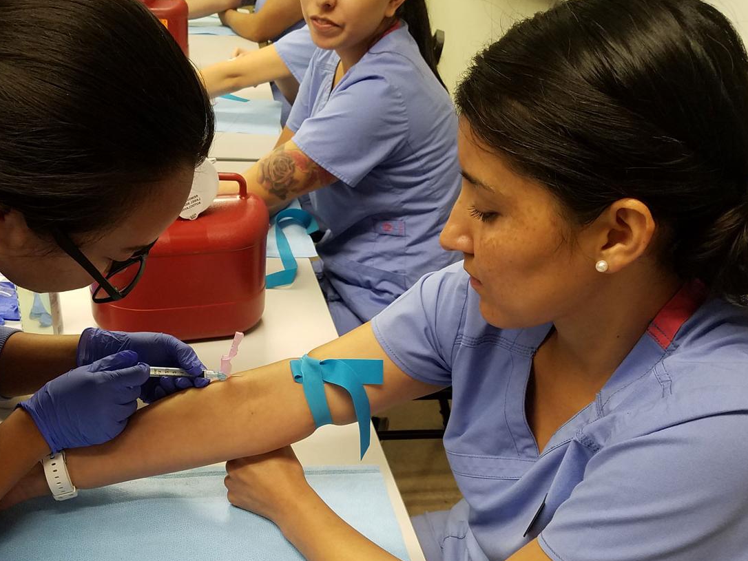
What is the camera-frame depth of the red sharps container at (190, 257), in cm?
129.4
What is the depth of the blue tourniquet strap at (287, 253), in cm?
164.8
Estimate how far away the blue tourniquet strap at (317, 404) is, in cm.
107.9
